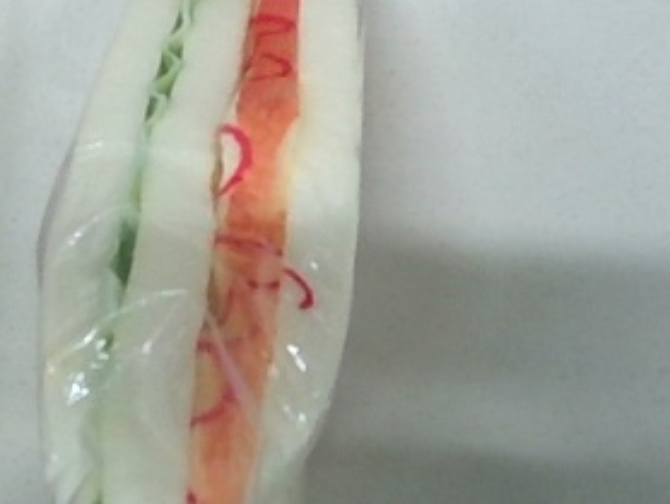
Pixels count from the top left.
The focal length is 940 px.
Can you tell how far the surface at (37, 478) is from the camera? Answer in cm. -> About 24.5 cm from the camera.
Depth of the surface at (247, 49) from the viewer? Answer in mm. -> Its depth is about 158 mm.
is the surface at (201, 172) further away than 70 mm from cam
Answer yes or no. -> Yes
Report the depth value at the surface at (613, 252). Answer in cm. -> Depth: 23.8 cm.
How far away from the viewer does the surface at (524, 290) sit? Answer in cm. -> Looks like 23.9 cm.
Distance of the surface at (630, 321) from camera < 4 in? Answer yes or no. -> No
